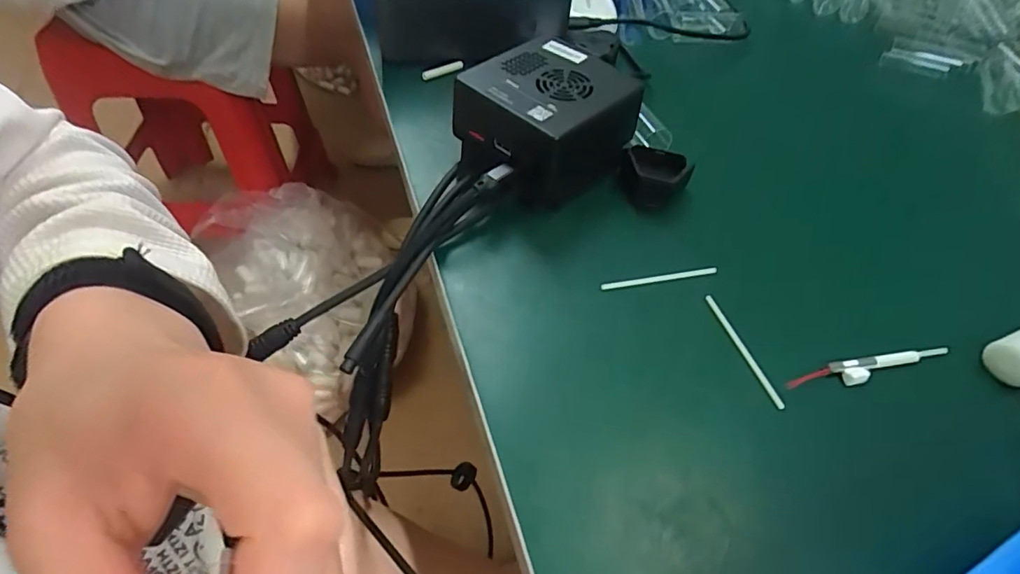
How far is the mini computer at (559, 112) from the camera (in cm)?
30.0
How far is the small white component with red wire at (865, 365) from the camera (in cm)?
23.7
